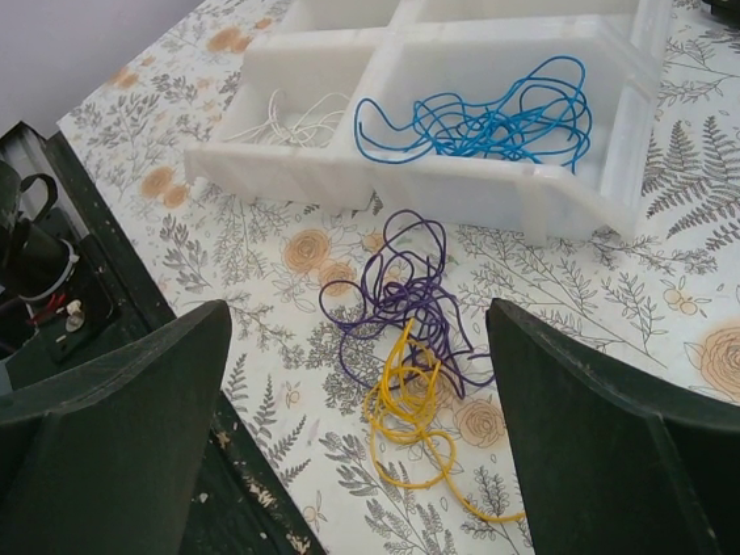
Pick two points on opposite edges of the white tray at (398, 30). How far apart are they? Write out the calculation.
Real span ≈ 29.8 cm
Edge pixels: (274, 34), (656, 91)
Span in pixels = sqrt((656 - 274)^2 + (91 - 34)^2) = 386 px
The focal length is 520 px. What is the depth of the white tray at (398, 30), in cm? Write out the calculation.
Distance = focal length * real span / span in pixels = 520 * 29.8 / 386 = 40.1 cm
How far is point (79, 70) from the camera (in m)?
0.71
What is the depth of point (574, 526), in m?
0.09
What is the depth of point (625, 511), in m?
0.07
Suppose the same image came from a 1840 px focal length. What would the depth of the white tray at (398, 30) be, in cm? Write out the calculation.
Distance = focal length * real span / span in pixels = 1840 * 29.8 / 386 = 142.1 cm
